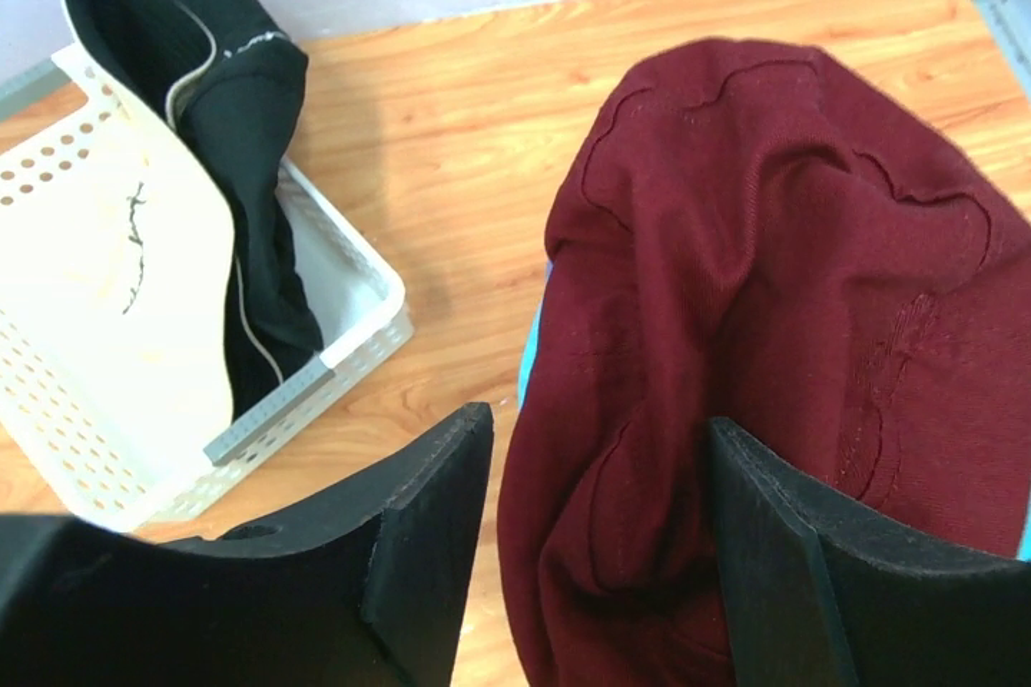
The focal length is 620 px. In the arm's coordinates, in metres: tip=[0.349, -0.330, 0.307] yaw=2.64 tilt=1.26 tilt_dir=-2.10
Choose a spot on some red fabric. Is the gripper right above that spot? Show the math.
Red fabric: at (794, 285)
Spot straight below the gripper: (598, 426)
Offset right in the picture ~ 0.042 m
Offset up in the picture ~ 0.029 m
Picture right, in the arm's axes = (cos(yaw), sin(yaw)) = (cos(2.64), sin(2.64)) = (-0.877, 0.481)
Picture up, in the arm's axes = (-sin(yaw), cos(yaw)) = (-0.481, -0.877)
Move = offset right * picture right + offset up * picture up = 0.042 * (-0.877, 0.481) + 0.029 * (-0.481, -0.877) = (-0.051, -0.005) m
New position = tip + move = (0.349, -0.330) + (-0.051, -0.005) = (0.298, -0.335) m
Distance to move = sqrt((-0.051)**2 + (-0.005)**2) = 0.051 m
Lined up (within 0.02 m)? 0.051 >= 0.02, so no
